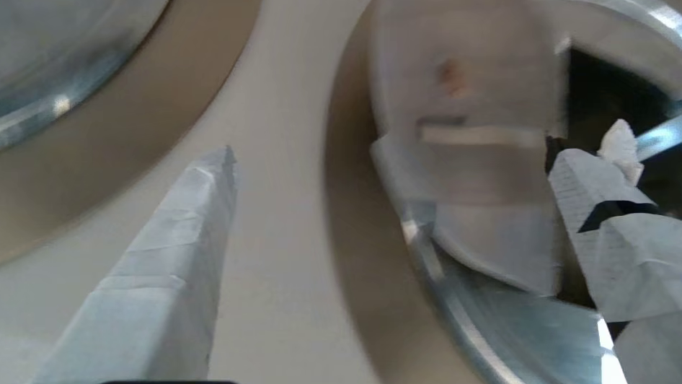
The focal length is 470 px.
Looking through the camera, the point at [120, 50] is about 18 cm away.
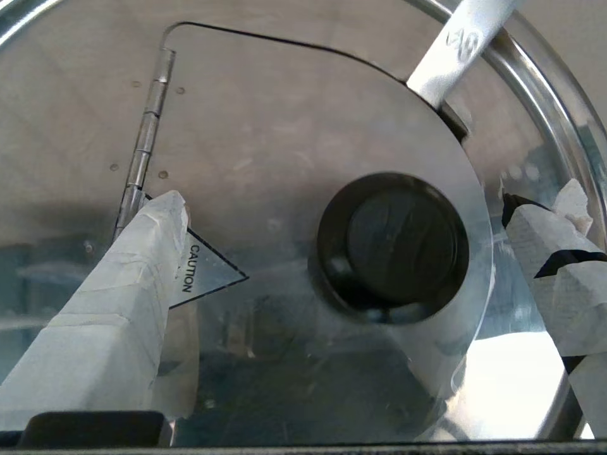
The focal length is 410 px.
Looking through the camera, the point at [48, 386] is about 6 cm away.
